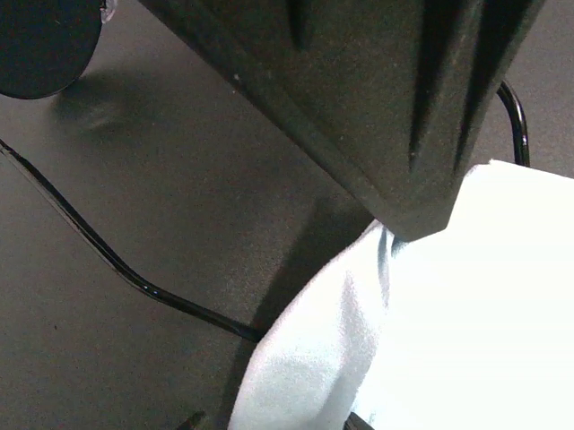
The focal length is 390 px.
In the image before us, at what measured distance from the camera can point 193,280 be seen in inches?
5.09

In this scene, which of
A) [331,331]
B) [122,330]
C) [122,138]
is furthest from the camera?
[122,138]

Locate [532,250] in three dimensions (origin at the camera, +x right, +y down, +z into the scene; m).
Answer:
(0.065, 0.009, 0.104)

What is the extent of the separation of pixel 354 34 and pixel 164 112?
11.3 cm

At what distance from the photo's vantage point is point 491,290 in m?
0.105

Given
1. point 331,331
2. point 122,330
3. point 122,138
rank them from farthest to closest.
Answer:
point 122,138, point 122,330, point 331,331

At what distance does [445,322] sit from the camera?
10.6cm

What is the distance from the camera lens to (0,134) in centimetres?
15.7

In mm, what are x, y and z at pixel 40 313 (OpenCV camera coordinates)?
(-86, 34, 133)

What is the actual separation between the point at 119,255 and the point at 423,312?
0.331ft

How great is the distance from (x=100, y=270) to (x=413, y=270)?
0.340 feet

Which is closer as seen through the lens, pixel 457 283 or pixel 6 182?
pixel 457 283

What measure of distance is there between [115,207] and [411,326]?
10.8 centimetres

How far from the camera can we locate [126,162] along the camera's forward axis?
146 millimetres

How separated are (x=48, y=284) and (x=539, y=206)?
0.157 meters

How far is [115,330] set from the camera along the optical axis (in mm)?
128

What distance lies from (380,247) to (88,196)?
109 millimetres

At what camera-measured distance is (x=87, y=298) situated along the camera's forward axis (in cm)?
13.2

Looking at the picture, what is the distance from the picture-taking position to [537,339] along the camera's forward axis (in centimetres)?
10.4

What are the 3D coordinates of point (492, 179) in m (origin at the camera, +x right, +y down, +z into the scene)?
(0.055, -0.009, 0.105)

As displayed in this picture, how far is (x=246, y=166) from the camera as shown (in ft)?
0.456

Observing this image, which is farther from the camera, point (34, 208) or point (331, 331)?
point (34, 208)

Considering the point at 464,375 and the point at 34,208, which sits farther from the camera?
the point at 34,208
